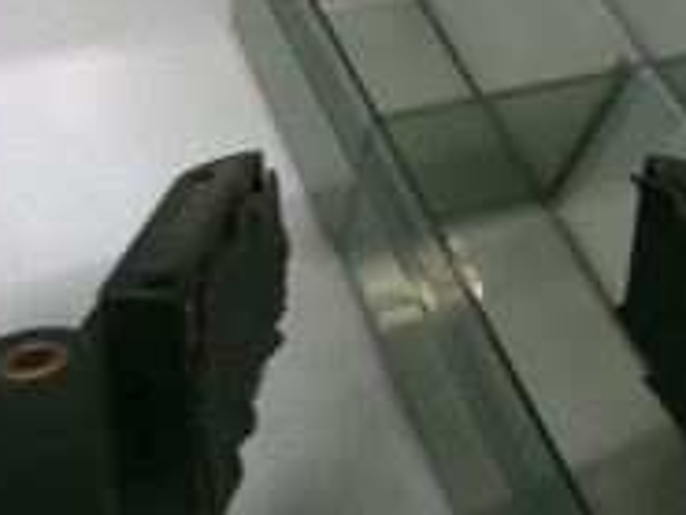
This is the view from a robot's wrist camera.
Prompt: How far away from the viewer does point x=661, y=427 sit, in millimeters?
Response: Around 140 mm.

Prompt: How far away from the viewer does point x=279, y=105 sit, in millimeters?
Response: Around 151 mm.

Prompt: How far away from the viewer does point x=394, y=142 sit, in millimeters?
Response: Around 110 mm.

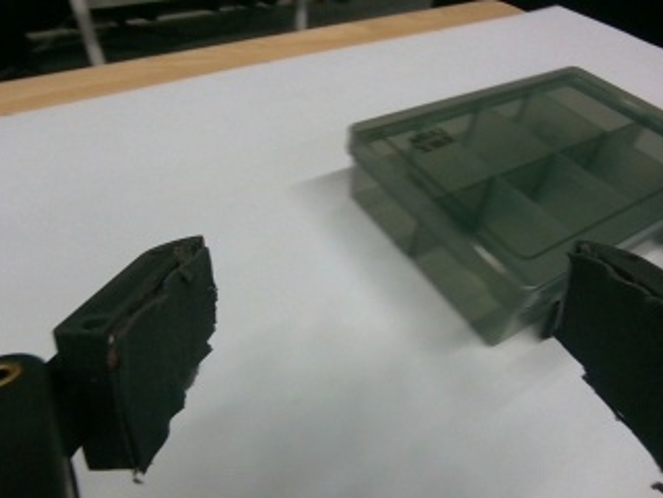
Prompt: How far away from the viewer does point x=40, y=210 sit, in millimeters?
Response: Around 255 mm.

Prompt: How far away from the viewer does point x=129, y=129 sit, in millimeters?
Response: Around 313 mm.

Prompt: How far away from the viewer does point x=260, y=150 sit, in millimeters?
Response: Around 303 mm.

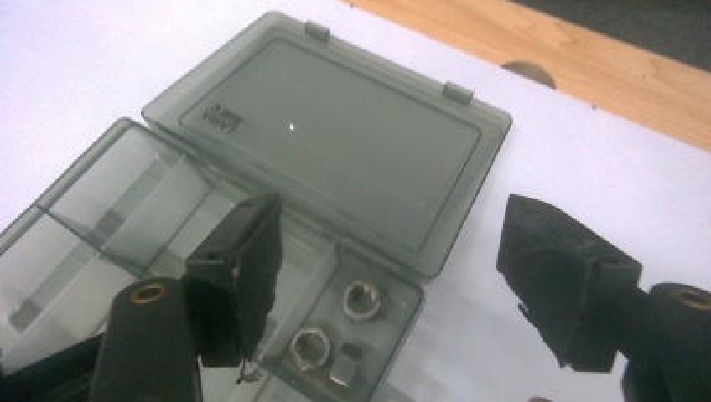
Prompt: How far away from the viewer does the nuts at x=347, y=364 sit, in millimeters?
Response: Around 189 mm.

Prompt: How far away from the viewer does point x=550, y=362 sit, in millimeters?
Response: Around 190 mm.

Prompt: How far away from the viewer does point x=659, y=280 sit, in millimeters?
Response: Around 205 mm.

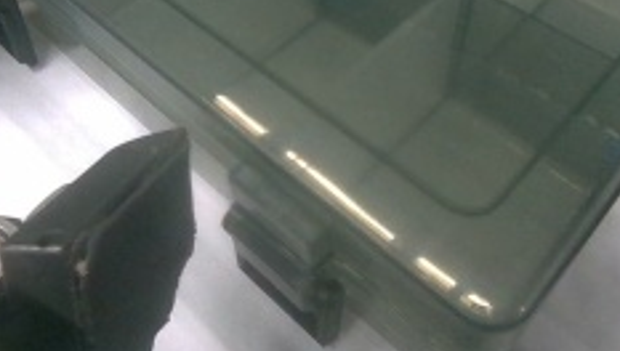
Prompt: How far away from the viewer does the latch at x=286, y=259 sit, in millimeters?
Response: Around 106 mm.

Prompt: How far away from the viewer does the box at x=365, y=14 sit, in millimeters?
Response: Around 161 mm.

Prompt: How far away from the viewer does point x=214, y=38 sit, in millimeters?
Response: Around 115 mm.

